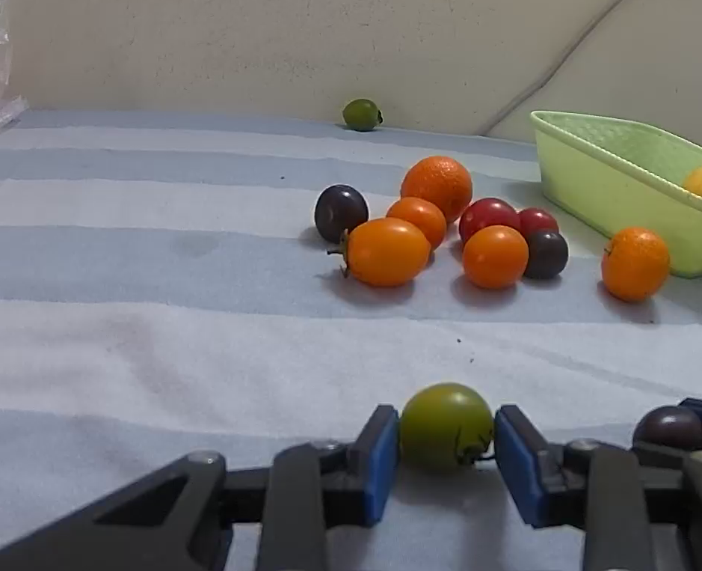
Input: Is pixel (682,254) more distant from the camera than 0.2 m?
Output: yep
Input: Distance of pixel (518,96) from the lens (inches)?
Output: 19 in
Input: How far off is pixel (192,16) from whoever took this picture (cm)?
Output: 42 cm
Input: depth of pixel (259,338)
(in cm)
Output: 20 cm
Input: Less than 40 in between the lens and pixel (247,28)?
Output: yep
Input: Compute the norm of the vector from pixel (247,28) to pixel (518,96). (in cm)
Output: 26 cm
